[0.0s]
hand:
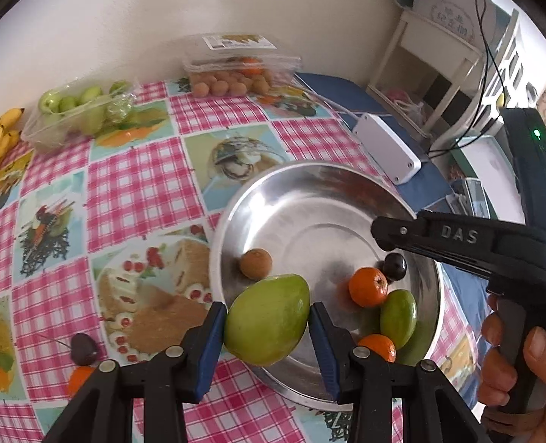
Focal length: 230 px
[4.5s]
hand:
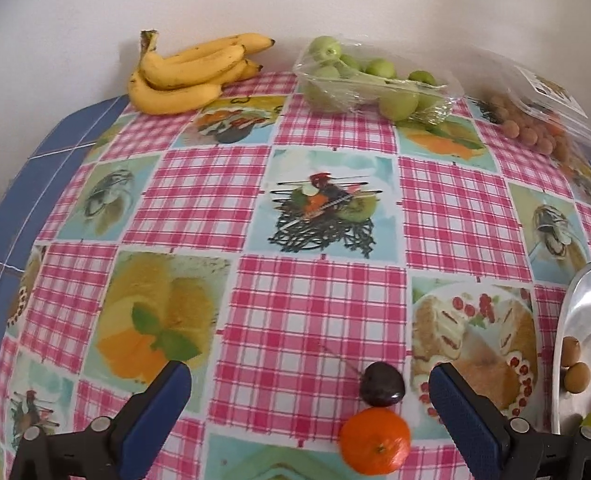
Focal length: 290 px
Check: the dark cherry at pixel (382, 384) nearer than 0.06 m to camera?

nope

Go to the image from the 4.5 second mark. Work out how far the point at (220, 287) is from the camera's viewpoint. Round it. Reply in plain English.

0.21 m, roughly.

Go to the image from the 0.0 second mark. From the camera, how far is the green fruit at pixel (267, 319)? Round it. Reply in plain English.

Roughly 0.10 m.

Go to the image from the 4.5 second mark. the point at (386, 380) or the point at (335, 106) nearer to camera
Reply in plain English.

The point at (386, 380) is closest.

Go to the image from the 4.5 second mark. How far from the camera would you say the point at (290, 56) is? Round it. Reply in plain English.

0.38 m or so.

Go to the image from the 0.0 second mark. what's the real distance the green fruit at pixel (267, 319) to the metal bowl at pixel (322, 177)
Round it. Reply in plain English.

I get 0.18 m.

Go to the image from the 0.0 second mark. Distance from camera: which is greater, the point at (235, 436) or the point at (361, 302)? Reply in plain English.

That would be the point at (361, 302).

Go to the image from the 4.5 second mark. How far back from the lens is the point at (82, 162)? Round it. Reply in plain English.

I'd say 0.33 m.

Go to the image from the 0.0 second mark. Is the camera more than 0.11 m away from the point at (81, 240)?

yep

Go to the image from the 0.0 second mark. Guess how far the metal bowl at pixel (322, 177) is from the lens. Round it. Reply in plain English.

Looks like 0.25 m.

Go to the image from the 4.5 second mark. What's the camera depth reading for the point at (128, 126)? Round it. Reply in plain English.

Roughly 0.36 m from the viewpoint.

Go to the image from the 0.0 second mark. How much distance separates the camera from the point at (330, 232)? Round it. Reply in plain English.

Around 0.24 m.

